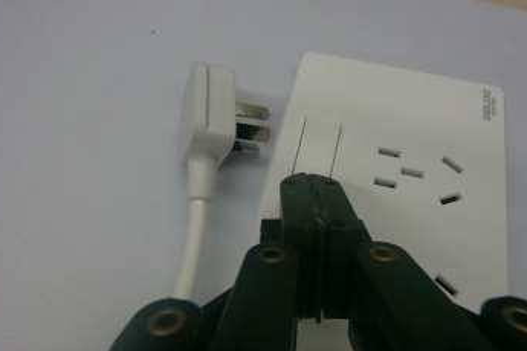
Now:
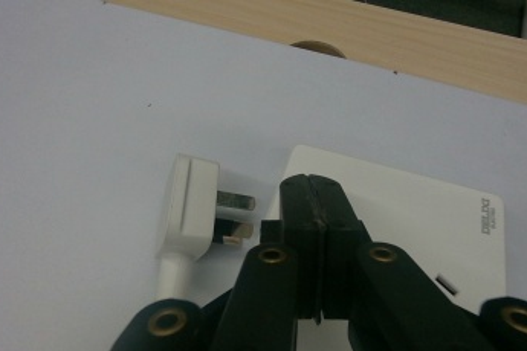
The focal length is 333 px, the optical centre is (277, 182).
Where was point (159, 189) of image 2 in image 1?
[174, 110]
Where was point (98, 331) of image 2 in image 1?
[136, 235]
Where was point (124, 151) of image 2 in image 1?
[135, 78]
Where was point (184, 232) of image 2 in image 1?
[209, 130]
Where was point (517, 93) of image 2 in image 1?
[516, 3]
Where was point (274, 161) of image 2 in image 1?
[282, 77]
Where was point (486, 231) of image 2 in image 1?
[487, 117]
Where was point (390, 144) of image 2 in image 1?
[393, 55]
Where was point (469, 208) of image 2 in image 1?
[472, 99]
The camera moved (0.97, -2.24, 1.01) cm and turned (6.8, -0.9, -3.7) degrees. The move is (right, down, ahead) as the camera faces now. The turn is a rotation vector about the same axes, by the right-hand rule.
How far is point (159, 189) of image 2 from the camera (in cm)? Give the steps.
In image 1: (174, 110)
Lens distortion: small
Without the rotation = (174, 110) rotated by (-6.8, 0.9, 3.7) degrees = (185, 145)
Disparity in y = 145 - 189 = -44 px
Pixels from centre = 145 - 182 = -37 px
Depth = (focal length · move down - pixels from centre · move ahead) / disparity = (333 · (-2.24) - (-37) · 1.01) / (-44) = (-745.92 - (-37.37)) / (-44) = -708.55 / (-44) = 16.1 cm
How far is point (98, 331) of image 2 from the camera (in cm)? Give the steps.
In image 1: (136, 235)
Lens distortion: small
Without the rotation = (136, 235) rotated by (-6.8, 0.9, 3.7) degrees = (134, 267)
Disparity in y = 267 - 331 = -64 px
Pixels from centre = 267 - 182 = 85 px
Depth = (focal length · move down - pixels from centre · move ahead) / disparity = (333 · (-2.24) - 85 · 1.01) / (-64) = (-745.92 - 85.85) / (-64) = -831.77 / (-64) = 13.0 cm
